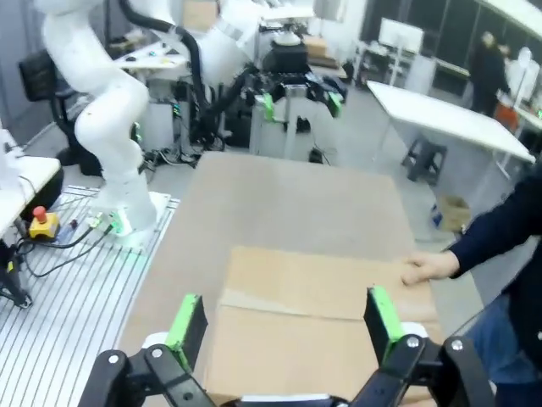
Prompt: Camera-to-point (24, 260) range? Round it.
Response: Maybe 0.7 metres.

Prompt: What's the range from the camera to point (381, 72)? Round it.
Response: I'd estimate 4.4 metres.

Prompt: Point (375, 20) is how far from the camera? Round it.
Response: Its depth is about 4.8 metres.

Prompt: How far away does point (120, 21) sit from the point where this was shot? Round it.
Response: 3.9 metres from the camera.

Prompt: How much distance separates the camera from point (202, 51)? Round it.
Response: Depth: 0.5 metres.

Prompt: Is point (125, 393) further away from the camera than point (425, 168)?
Response: nope

Prompt: What is the true 3D distance from point (381, 72) to point (375, 20)? Round it.
Response: Best guess: 1.4 metres.

